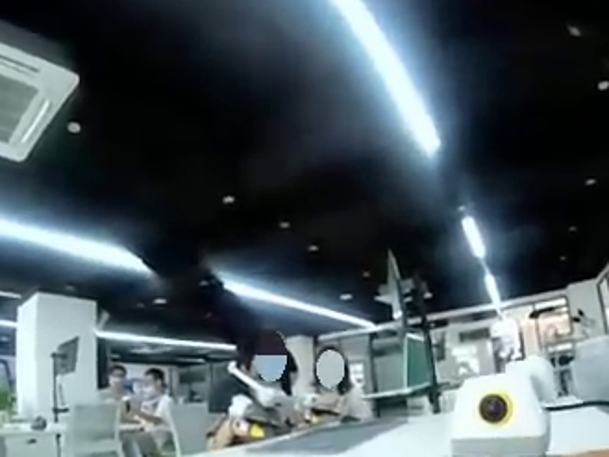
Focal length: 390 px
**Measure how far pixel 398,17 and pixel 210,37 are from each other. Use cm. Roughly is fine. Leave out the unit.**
107

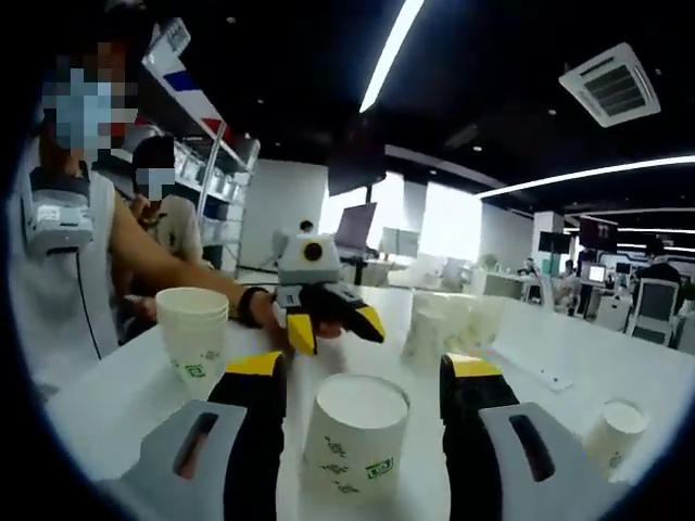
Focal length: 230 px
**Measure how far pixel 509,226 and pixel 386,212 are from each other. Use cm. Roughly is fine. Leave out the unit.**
331

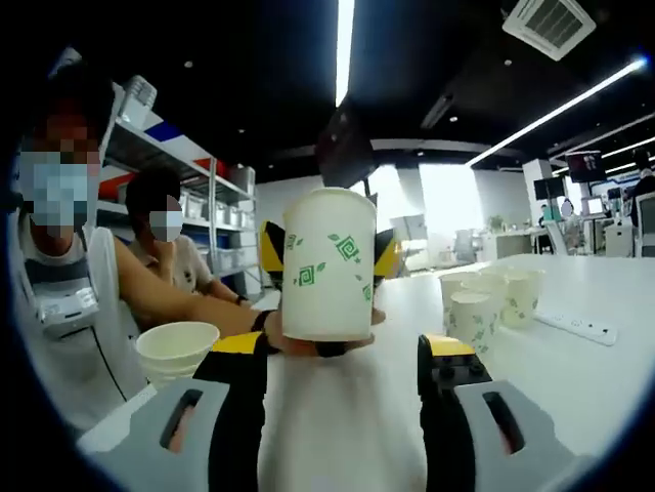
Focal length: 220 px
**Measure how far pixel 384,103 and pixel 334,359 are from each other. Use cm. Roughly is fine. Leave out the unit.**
343

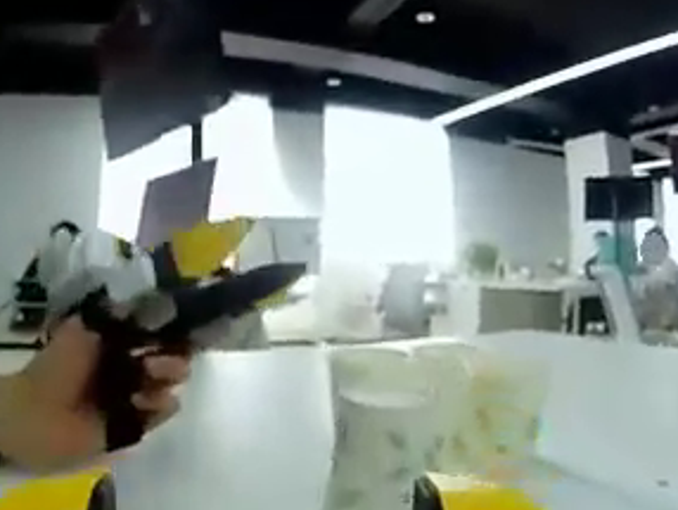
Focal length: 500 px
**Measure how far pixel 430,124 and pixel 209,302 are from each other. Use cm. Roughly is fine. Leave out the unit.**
590

